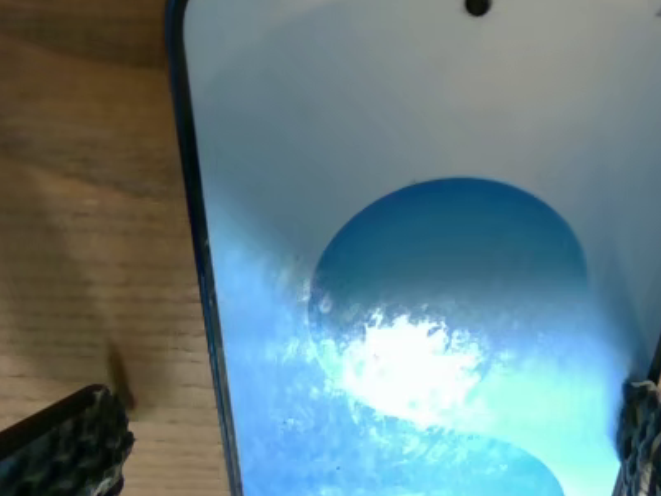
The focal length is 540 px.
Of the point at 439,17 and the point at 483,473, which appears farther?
the point at 483,473

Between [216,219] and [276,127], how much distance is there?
18mm

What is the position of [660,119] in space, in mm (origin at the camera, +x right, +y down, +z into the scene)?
(49, -19, 75)

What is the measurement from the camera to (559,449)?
10.1 cm

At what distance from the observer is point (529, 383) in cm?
9.4

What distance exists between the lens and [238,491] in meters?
0.11

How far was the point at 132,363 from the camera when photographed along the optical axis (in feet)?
0.33

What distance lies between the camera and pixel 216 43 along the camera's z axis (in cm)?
7.3

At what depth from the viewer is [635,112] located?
0.07 meters

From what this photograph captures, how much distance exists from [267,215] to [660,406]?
0.237 ft

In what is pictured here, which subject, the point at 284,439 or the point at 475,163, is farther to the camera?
the point at 284,439

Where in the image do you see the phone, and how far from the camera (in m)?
(459,231), 0.082 m

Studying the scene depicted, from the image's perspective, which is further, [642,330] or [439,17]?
[642,330]

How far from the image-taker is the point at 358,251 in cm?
8.5

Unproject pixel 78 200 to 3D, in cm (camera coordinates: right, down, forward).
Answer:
(-3.8, -0.7, 8.5)

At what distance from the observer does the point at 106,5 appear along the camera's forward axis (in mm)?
72

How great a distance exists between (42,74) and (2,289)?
0.122 ft
